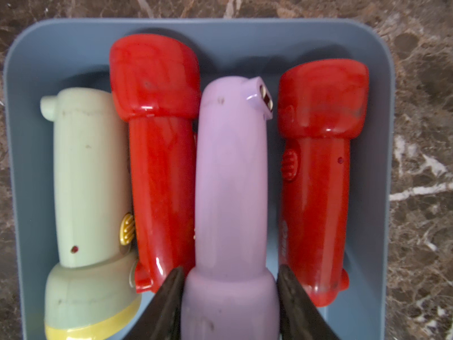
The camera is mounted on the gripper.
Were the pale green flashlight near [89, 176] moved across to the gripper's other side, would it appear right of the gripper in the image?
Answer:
yes
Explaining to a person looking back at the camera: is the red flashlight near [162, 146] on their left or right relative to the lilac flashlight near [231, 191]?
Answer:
right
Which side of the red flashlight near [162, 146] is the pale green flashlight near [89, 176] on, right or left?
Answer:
left
